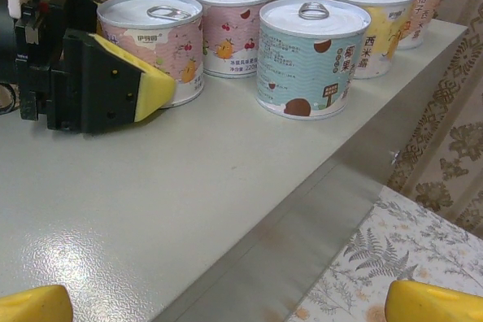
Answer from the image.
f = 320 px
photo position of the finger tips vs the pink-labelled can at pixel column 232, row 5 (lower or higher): lower
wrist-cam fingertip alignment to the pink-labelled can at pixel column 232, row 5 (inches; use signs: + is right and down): [+0.2, -3.5]
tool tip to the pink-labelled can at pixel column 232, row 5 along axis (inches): 8.0
